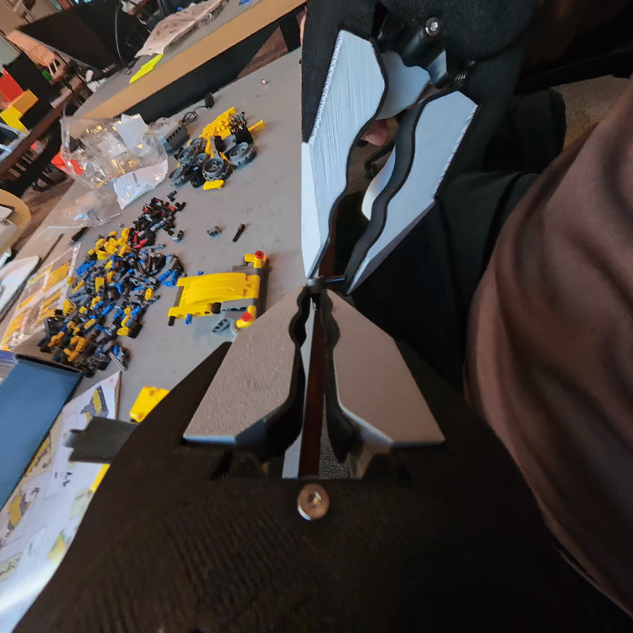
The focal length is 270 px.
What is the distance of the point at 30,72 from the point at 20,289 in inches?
176.05

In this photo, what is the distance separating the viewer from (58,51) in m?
0.698

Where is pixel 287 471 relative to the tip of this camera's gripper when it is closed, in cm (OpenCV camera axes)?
(-1.7, 10.9, 0.8)

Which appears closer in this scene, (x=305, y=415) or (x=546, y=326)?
(x=546, y=326)

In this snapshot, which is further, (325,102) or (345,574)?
(325,102)

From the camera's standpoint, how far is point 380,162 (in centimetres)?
128.3

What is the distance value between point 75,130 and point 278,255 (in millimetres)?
502

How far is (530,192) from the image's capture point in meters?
0.188

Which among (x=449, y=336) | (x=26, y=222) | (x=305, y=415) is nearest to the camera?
(x=305, y=415)

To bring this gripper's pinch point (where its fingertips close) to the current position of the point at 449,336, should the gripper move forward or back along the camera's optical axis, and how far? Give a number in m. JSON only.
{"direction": "forward", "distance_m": 0.109}

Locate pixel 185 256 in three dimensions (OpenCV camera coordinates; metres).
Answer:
(-0.158, -0.073, 0.322)

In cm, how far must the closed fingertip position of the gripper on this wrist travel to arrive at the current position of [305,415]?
8.2

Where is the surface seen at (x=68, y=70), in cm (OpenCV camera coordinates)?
(-362.2, -359.3, 387.2)

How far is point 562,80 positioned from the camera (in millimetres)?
234

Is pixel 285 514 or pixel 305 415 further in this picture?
pixel 305 415

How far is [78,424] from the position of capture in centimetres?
25.0

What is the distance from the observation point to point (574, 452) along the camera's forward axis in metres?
0.123

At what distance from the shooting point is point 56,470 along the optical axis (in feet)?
0.757

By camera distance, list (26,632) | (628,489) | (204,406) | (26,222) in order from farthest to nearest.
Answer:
(26,222)
(628,489)
(204,406)
(26,632)

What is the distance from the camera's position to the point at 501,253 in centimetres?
19.4

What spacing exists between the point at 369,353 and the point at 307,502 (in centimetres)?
4.9

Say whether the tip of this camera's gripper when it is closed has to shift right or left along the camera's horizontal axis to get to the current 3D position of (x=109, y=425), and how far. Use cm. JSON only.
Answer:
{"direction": "left", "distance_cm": 12.3}

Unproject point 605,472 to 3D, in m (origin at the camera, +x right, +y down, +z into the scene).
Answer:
(0.121, 0.065, 0.111)

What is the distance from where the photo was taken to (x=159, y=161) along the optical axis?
0.475 metres

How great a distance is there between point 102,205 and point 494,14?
59.9cm

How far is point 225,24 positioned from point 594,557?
2.689 ft

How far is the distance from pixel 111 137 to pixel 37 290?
298mm
